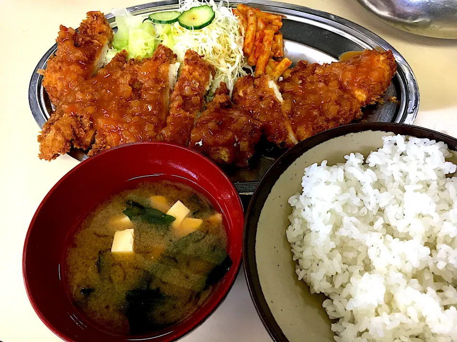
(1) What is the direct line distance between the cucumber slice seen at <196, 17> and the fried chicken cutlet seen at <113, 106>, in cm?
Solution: 10.7
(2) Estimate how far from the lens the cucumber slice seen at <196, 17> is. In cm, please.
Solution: 33.2
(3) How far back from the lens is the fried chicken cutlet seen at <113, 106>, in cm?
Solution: 27.9
